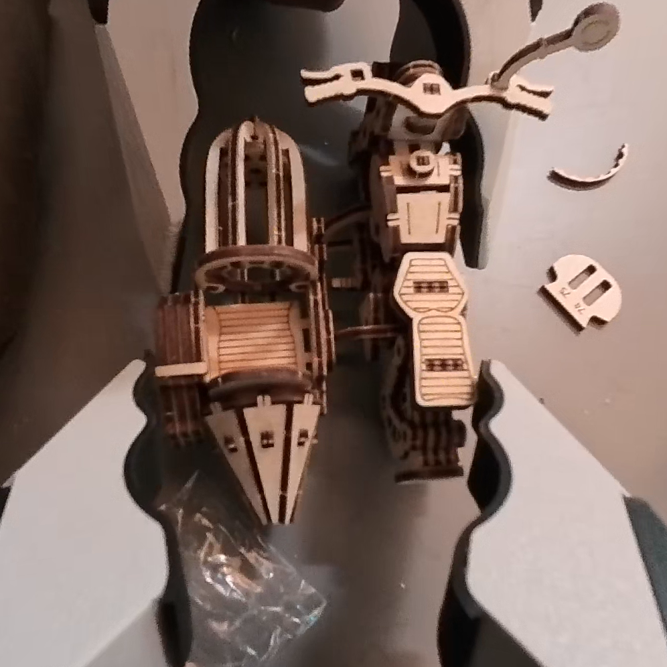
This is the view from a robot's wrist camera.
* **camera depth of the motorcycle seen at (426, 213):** 145 millimetres.
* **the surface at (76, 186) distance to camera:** 193 millimetres.
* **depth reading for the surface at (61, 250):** 184 millimetres.
